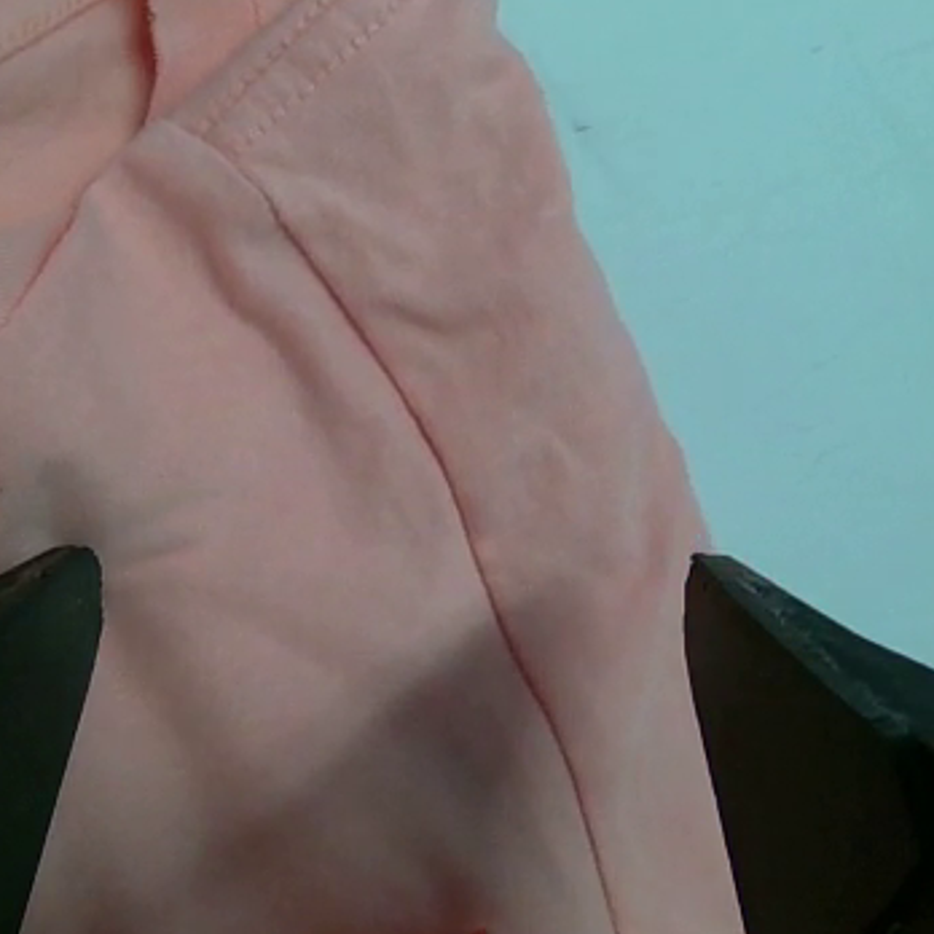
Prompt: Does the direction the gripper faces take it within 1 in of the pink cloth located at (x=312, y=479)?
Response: Yes.

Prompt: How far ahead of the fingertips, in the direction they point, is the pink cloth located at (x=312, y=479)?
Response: 0.9 in.

